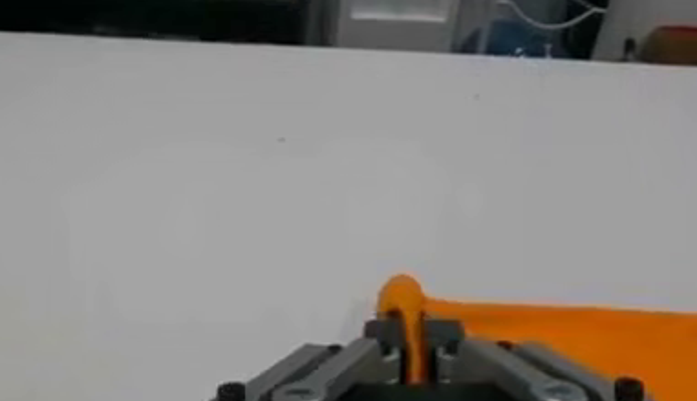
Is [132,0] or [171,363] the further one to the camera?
[132,0]

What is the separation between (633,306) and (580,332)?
2.4 centimetres

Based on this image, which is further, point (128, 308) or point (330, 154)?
point (330, 154)

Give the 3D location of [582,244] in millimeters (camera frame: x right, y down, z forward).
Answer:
(109, 20, 276)

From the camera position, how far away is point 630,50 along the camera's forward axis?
5.702 ft

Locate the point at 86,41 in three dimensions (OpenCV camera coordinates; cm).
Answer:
(-16.8, -10.2, 39.3)

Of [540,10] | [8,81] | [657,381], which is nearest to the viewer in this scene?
[657,381]

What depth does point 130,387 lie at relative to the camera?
0.648 ft

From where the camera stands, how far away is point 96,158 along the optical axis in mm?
294

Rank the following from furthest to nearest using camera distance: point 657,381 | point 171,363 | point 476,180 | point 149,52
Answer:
point 149,52 → point 476,180 → point 657,381 → point 171,363

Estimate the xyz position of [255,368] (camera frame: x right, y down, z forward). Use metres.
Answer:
(-0.031, 0.057, 0.207)

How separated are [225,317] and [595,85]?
31.8 cm

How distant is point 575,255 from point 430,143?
0.103 metres

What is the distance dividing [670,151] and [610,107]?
0.055 metres

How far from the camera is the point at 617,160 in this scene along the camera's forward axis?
33.9 cm

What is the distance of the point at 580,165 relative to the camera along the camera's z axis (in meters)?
0.331

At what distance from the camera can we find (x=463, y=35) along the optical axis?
1660 mm

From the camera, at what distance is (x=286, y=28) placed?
4.822ft

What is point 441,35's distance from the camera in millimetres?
1453

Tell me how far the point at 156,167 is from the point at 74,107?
0.075 meters

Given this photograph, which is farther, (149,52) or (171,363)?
(149,52)

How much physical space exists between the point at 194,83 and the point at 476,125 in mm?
170

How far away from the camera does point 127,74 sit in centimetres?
36.3
